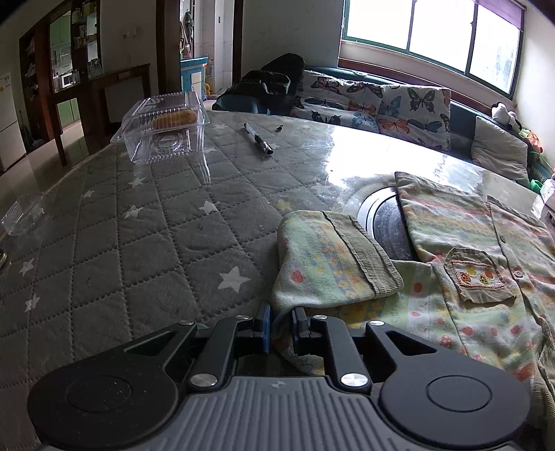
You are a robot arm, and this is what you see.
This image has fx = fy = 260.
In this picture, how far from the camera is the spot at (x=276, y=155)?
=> 1.2 ft
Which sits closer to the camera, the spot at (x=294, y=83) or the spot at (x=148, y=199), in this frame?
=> The spot at (x=148, y=199)
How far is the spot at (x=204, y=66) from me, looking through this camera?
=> 9.3 ft
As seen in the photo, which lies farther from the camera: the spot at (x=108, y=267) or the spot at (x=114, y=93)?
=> The spot at (x=114, y=93)
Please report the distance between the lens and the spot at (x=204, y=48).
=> 10.1 ft
